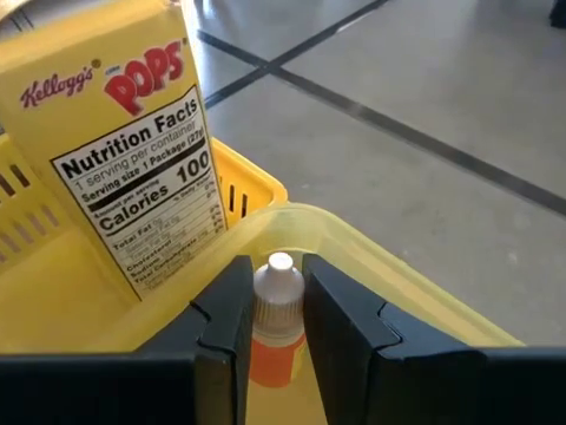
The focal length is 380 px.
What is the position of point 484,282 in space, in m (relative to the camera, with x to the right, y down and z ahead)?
(0.565, 0.198, 1.133)

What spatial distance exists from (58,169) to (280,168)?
1.360 m

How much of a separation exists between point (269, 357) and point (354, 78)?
183.2 centimetres

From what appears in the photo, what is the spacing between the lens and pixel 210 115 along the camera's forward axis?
1631 millimetres

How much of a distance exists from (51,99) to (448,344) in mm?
80

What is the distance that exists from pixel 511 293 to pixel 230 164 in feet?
3.912

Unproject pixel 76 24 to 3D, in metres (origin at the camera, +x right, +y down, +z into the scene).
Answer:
(-0.036, -0.033, 0.063)

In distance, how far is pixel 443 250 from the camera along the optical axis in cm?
120.1

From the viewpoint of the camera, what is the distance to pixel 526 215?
128.5cm

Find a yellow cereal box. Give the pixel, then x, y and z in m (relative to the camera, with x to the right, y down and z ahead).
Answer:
[97, 165], at (-0.041, -0.010, 0.080)

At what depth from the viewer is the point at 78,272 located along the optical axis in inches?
6.66

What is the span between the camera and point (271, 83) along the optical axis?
1773 mm

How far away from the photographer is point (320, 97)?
5.573 feet

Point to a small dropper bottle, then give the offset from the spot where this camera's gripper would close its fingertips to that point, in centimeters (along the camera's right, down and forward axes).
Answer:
[276,319], offset (-0.2, 1.0, -0.9)

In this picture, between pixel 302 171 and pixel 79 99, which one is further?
pixel 302 171

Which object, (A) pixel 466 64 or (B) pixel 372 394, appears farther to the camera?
(A) pixel 466 64

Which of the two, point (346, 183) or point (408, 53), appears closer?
point (346, 183)

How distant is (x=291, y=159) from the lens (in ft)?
4.763

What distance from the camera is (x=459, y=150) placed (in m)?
1.478
